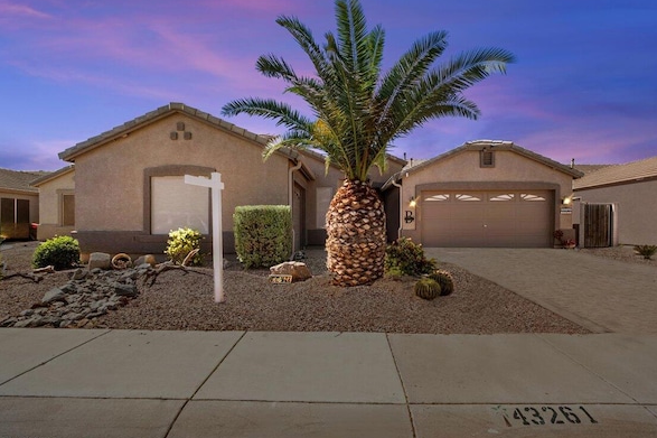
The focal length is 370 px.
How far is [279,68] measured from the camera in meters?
7.59

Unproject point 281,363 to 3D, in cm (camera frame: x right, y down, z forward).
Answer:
(-54, 167, 423)

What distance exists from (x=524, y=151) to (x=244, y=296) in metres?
15.5

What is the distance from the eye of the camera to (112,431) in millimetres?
3056

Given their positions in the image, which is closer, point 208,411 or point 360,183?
point 208,411

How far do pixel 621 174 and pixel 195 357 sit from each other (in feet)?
86.6

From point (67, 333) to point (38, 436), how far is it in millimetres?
2742

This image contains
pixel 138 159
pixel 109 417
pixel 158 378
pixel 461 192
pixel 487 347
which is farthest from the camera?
pixel 461 192

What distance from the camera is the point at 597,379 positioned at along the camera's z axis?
3806 millimetres

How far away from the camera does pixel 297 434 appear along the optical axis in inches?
117

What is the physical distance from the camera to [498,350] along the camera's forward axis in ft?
15.1

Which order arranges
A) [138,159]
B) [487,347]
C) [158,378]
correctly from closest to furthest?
[158,378], [487,347], [138,159]

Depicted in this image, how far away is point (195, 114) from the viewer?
474 inches

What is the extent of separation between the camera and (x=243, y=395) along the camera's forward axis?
11.6 feet

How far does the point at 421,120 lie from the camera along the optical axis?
8013 millimetres

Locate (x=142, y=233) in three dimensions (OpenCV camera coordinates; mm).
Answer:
(-6046, 479, 12172)

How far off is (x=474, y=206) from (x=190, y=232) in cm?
1285

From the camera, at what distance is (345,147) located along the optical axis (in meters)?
7.85

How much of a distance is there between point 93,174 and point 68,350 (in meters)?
9.55

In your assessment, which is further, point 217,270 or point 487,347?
point 217,270

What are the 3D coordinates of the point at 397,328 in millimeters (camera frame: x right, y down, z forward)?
(1032, 1629, 5414)

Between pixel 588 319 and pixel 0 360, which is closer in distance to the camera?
pixel 0 360

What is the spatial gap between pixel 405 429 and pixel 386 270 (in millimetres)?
5570
